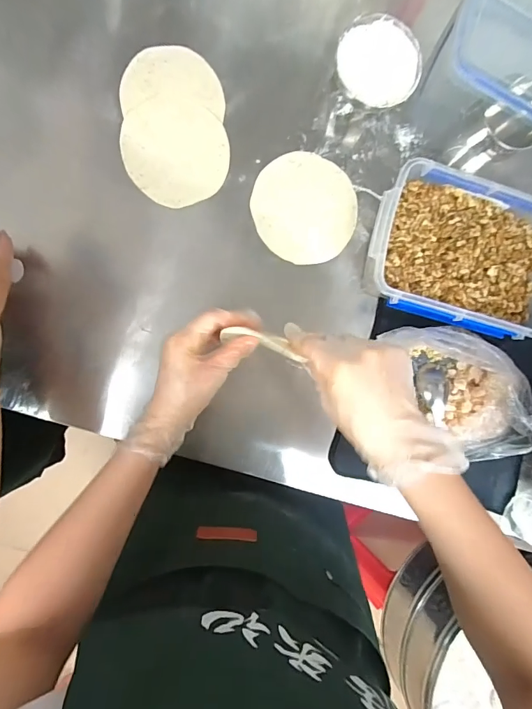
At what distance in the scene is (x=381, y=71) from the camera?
51.7 cm

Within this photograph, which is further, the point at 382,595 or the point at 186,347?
the point at 382,595

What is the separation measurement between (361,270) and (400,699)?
2.867 feet

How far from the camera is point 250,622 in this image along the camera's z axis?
29.7 cm

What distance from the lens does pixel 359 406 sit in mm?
314

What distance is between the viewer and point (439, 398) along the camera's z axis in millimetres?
572

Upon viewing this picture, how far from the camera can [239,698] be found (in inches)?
8.99

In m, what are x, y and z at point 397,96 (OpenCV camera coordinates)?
(0.171, -0.336, 0.529)

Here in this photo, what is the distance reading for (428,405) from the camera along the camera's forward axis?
574 millimetres

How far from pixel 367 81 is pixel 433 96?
6.23 inches

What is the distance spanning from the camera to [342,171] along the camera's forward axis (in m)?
0.556

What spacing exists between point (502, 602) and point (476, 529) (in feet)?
0.170

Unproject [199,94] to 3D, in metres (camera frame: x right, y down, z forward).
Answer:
(-0.086, -0.336, 0.525)

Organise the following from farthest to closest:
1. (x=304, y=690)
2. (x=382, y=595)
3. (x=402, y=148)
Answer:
(x=382, y=595)
(x=402, y=148)
(x=304, y=690)

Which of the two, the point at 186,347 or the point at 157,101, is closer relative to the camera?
the point at 186,347

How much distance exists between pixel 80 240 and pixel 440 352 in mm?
750

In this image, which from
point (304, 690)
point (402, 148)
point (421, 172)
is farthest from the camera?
point (402, 148)

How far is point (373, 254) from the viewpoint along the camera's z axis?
1.637 feet

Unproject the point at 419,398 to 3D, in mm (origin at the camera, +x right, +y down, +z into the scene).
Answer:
(218, 62, 576)

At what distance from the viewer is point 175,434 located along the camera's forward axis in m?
0.389

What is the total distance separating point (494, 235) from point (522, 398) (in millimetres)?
223

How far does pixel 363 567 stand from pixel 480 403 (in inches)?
25.76

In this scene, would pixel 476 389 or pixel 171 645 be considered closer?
pixel 171 645
